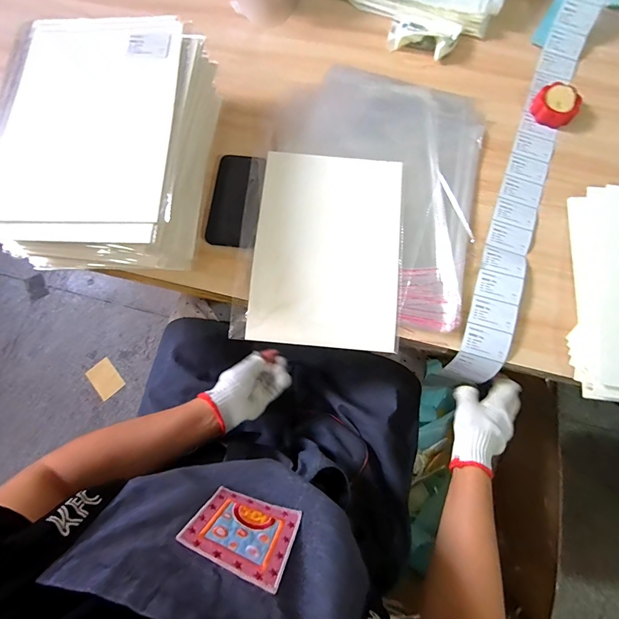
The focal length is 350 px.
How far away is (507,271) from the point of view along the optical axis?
49.8 centimetres

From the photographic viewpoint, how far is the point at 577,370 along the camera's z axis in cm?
46.8

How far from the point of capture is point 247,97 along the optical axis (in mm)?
573

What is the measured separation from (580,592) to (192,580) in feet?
4.798

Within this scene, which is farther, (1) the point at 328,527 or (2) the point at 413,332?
(2) the point at 413,332

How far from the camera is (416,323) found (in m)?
0.484

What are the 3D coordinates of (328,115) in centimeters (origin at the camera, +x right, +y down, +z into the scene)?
(3.1, -31.3, 56.4)

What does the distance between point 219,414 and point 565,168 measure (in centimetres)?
62.7

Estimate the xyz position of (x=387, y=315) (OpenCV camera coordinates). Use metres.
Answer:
(0.109, 0.008, 0.489)

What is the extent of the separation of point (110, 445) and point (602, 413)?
1.436m

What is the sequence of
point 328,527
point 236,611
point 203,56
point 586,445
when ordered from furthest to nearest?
1. point 586,445
2. point 203,56
3. point 328,527
4. point 236,611

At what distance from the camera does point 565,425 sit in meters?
1.200

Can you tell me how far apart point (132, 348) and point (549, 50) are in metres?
1.399

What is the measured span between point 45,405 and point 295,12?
1403mm

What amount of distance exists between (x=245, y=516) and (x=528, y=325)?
1.426 feet

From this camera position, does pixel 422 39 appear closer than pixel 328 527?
No

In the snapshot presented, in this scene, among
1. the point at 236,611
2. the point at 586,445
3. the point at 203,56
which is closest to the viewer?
the point at 236,611

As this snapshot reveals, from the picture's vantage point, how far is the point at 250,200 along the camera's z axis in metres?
0.526

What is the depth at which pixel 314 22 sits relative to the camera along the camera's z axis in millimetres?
615

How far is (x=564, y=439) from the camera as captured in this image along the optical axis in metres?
1.213

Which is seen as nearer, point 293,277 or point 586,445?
point 293,277

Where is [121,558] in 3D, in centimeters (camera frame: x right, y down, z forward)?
(-12.3, 16.2, 22.8)

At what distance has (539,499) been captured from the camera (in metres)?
0.761
